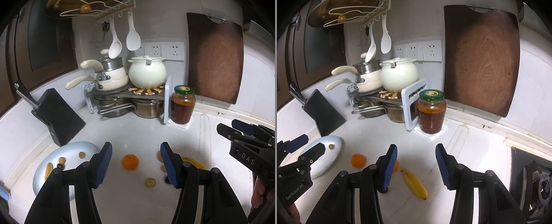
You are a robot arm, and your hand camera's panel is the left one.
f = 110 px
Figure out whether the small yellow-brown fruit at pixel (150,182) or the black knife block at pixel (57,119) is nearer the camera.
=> That's the small yellow-brown fruit.
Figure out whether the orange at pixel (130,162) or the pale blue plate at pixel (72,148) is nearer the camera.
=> That's the orange.
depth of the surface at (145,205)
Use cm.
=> I'd say 18.5 cm.
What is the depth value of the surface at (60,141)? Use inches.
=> Roughly 13.3 in from the viewpoint.
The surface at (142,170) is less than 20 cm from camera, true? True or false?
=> false
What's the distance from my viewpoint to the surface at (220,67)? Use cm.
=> The depth is 30.1 cm.
